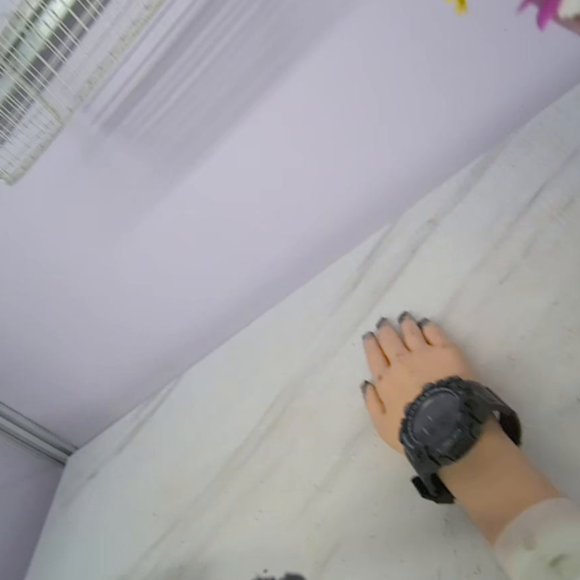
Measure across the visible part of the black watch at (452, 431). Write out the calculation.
Real size ≈ 6.5 cm
Edge pixels: (412, 466), (495, 395)
Size in the image = √((495 - 412)² + (466 - 395)²) = 109 px
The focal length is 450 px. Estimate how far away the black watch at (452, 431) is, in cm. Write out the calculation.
Depth = focal length × real size / size in the image = 450 × 6.5 / 109 = 26.8 cm
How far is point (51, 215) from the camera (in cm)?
57.9
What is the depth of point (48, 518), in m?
0.741
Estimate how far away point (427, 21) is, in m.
0.453
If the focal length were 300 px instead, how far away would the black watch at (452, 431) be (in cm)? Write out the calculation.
Depth = focal length × real size / size in the image = 300 × 6.5 / 109 = 17.9 cm
